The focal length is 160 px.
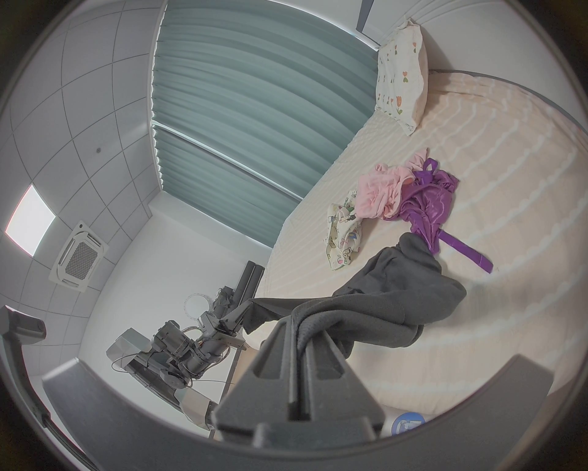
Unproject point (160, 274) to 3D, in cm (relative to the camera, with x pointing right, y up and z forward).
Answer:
(-253.6, -74.4, 244.7)

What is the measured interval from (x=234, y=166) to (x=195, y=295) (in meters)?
2.393

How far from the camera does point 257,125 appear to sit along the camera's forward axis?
147.5cm

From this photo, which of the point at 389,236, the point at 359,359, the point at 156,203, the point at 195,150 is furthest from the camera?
the point at 156,203

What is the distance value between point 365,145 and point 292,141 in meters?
0.972

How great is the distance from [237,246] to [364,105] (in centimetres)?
298.3

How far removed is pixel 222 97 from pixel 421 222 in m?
2.015

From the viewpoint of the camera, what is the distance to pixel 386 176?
0.381m

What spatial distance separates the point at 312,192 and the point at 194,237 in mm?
2658

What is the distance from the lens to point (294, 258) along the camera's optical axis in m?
1.038

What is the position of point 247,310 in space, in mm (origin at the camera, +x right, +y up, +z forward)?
(-93, -152, 296)

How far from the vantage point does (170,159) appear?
2.062 metres

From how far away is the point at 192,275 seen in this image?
2.723m

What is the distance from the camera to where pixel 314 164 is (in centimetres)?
171.4

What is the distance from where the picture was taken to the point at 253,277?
2.954m

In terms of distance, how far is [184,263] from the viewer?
273.7cm

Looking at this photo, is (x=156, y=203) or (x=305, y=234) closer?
(x=305, y=234)

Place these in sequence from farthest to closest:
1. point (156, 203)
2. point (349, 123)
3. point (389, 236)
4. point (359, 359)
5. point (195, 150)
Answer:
1. point (156, 203)
2. point (195, 150)
3. point (349, 123)
4. point (389, 236)
5. point (359, 359)

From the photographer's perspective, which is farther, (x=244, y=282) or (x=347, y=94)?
(x=244, y=282)

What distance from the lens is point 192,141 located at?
1744 mm

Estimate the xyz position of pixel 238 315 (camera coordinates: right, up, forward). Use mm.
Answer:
(-110, -157, 286)

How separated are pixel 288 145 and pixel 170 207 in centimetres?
272.5

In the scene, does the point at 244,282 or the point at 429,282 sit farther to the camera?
the point at 244,282
